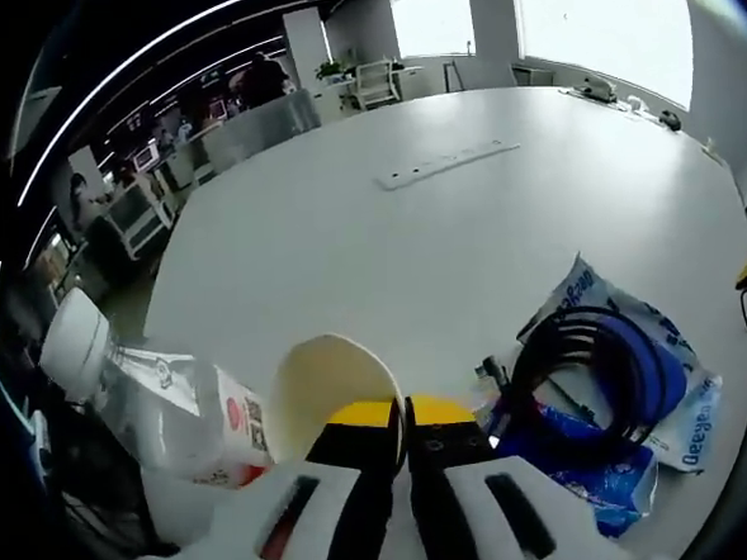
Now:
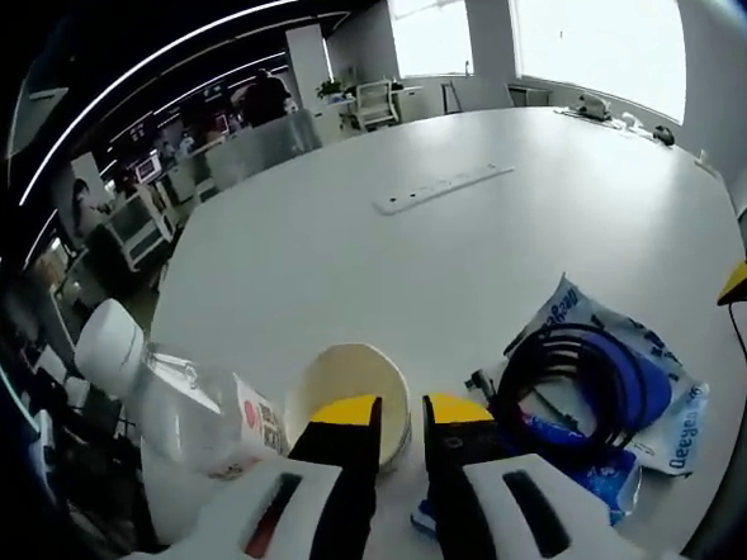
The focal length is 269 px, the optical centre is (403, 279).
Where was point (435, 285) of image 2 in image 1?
[441, 264]
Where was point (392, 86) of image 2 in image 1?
[393, 66]
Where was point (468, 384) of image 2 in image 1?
[479, 371]
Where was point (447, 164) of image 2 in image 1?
[450, 140]
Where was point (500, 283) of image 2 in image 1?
[510, 262]
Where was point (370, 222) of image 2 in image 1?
[371, 199]
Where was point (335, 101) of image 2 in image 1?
[334, 82]
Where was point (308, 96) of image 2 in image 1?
[307, 78]
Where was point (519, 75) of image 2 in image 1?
[522, 55]
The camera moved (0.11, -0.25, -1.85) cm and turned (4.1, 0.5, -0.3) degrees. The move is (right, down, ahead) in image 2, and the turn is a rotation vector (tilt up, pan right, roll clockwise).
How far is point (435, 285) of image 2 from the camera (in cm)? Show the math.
Match in image 1: (441, 264)
Lens distortion: small
Without the rotation = (441, 264) rotated by (-4.1, -0.5, 0.3) degrees = (439, 283)
Parallax in x = 439 - 435 = 4 px, too small to triangulate
Depth by eye: about 27.9 cm
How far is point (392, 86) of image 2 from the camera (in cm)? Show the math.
Match in image 1: (393, 66)
Lens distortion: too large to triangulate
Depth by eye: about 266.7 cm
